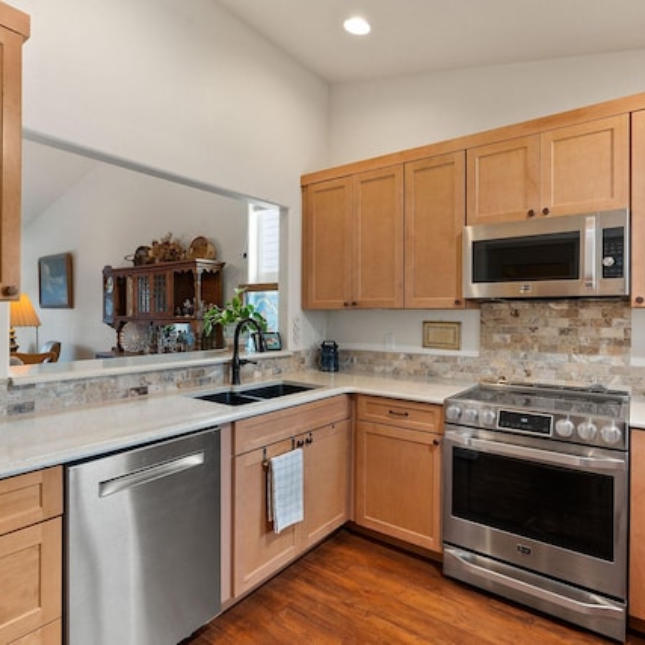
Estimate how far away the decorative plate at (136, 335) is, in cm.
324.0
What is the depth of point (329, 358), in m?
3.371
